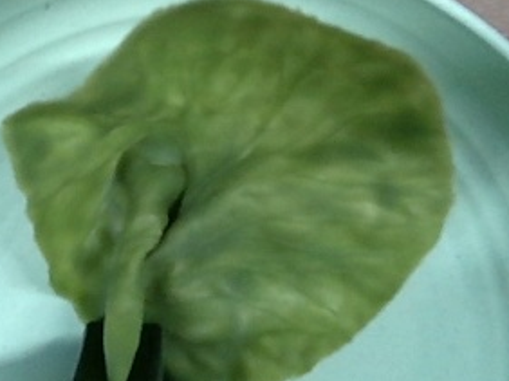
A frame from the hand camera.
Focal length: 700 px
### Ignore everything else; how wide is the crinkled green lettuce at (239, 186)?
A. 7.3 inches
B. 3.7 inches
B

### what is distance of the crinkled green lettuce at (239, 186) to the camera
A. 12.3 inches
B. 6.1 inches
B

